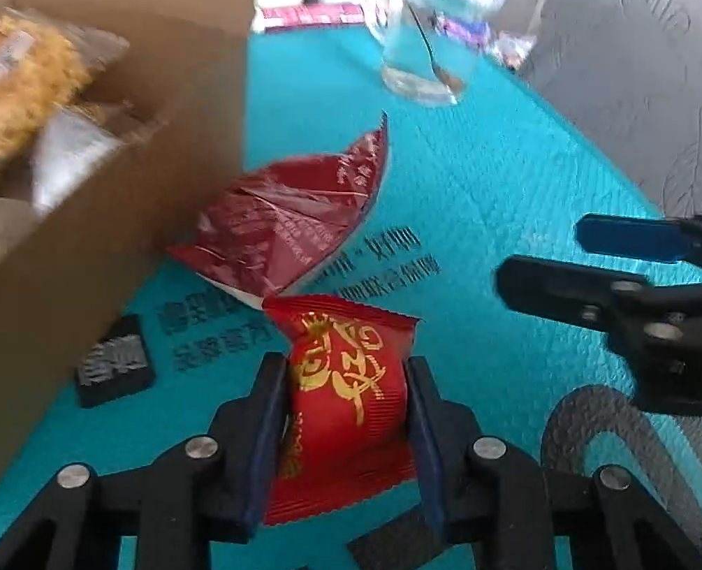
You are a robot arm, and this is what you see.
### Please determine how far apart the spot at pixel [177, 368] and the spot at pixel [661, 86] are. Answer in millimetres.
Roughly 579 millimetres.

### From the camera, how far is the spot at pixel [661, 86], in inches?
Roughly 15.2 inches.

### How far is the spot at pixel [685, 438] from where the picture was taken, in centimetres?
Roughly 17.9 centimetres.

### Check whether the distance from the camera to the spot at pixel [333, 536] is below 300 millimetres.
Yes.

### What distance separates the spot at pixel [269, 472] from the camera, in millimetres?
Roughly 87 millimetres.

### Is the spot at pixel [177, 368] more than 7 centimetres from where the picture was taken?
Yes.

